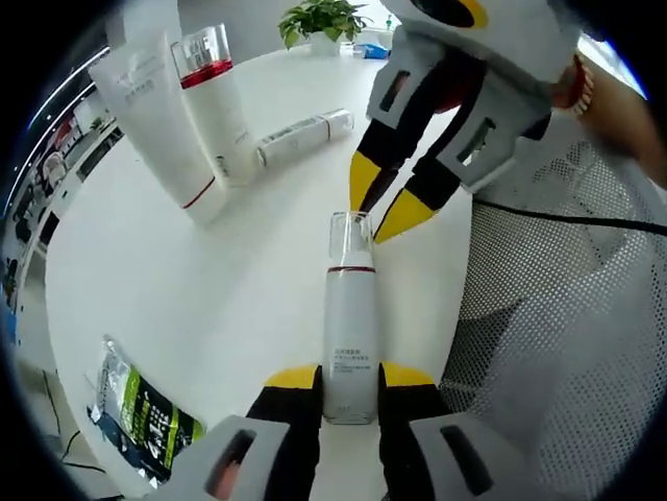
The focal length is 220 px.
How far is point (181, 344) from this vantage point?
12.7 cm

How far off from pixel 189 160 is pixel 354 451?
0.773ft

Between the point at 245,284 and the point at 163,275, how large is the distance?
94 mm

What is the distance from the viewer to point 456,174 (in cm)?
8.8

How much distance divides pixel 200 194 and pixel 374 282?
0.158 m

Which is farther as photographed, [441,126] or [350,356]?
[441,126]

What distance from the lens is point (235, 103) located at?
0.130 meters

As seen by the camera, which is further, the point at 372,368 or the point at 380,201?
the point at 380,201

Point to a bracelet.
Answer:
[578, 84]

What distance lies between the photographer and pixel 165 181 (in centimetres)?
11.8

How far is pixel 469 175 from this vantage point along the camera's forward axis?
0.276 ft

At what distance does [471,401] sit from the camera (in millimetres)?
116

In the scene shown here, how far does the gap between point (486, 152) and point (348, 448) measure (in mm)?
176

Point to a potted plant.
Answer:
(323, 21)

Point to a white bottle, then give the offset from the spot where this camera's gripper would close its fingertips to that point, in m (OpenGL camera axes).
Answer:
[350, 334], offset (0.006, 0.016, 0.021)

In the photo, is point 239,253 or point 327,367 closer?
point 327,367

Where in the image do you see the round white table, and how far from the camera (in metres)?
[208, 282], 0.151 metres

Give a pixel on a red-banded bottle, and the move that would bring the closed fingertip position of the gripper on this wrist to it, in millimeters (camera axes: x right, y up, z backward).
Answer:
(214, 99), offset (-97, 176, 13)

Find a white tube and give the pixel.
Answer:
(156, 115)

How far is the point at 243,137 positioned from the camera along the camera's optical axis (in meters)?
0.160

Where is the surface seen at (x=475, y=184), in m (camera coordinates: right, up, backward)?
(0.062, 0.037, -0.084)

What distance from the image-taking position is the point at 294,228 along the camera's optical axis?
174mm

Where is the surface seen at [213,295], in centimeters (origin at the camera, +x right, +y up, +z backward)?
(-10.0, -2.4, -14.6)
